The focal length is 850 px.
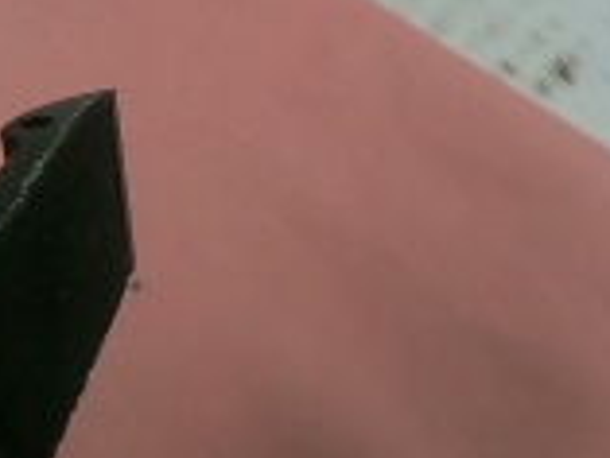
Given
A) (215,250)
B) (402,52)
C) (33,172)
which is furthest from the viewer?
(402,52)

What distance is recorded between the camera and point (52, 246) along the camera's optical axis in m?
0.08

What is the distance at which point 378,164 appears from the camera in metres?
0.19

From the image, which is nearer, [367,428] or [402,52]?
[367,428]

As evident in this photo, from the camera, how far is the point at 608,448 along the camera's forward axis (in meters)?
0.15

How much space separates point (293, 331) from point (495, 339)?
39 mm

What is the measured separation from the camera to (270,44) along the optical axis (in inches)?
8.19

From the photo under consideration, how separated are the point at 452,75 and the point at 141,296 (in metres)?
0.09

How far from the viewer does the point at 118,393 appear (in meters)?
0.16

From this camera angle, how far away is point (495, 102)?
7.68 inches

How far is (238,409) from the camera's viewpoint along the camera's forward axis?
157 millimetres

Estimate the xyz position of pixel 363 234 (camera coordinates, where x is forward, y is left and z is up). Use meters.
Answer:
(0.177, -0.012, -0.001)

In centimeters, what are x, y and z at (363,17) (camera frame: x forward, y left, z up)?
(21.3, -1.5, 5.5)

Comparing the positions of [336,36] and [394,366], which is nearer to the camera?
[394,366]

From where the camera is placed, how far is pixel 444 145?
0.621 feet

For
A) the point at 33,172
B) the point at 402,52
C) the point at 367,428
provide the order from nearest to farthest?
the point at 33,172 → the point at 367,428 → the point at 402,52

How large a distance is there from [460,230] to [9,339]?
118mm

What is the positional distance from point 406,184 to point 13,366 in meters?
0.12

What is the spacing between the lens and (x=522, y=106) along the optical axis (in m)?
0.19

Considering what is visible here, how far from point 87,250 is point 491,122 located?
0.12 m

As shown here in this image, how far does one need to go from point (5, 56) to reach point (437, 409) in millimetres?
136

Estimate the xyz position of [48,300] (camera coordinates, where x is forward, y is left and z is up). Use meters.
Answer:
(0.080, 0.024, -0.006)

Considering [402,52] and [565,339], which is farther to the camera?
[402,52]
